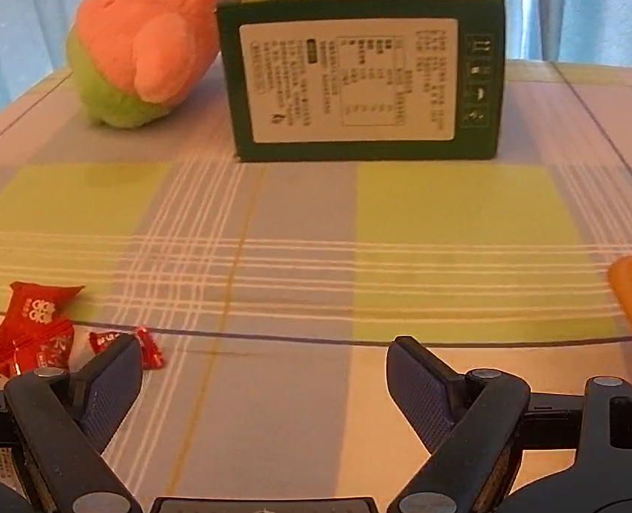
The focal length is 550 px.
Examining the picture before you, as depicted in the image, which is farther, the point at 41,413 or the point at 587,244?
the point at 587,244

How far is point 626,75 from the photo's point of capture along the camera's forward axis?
1.756 ft

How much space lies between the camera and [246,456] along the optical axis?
0.238 meters

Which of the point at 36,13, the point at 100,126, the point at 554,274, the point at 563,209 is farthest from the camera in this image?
the point at 36,13

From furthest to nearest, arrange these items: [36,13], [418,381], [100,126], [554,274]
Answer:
[36,13] → [100,126] → [554,274] → [418,381]

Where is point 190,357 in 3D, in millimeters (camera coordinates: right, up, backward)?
(-64, -53, -282)

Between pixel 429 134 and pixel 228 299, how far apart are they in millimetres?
193

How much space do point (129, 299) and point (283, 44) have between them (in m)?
0.199

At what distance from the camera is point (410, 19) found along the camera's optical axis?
347 mm

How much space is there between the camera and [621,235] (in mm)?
332

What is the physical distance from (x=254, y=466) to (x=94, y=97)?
1.184 ft

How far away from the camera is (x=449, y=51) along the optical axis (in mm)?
357

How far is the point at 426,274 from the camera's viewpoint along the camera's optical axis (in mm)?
319

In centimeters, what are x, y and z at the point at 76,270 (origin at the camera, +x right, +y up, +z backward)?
(-15.4, -1.1, -33.8)

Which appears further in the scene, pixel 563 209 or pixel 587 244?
pixel 563 209

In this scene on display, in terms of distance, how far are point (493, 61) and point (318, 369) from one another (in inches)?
9.48

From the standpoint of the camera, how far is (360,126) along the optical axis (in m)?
0.397

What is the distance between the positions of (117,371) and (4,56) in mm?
1211

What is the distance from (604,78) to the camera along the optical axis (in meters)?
0.529

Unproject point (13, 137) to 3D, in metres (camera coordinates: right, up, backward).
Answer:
(-0.305, 0.117, -0.497)

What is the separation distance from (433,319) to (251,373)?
10.0 cm

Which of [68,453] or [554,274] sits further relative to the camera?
[554,274]

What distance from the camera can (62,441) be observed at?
6.9 cm
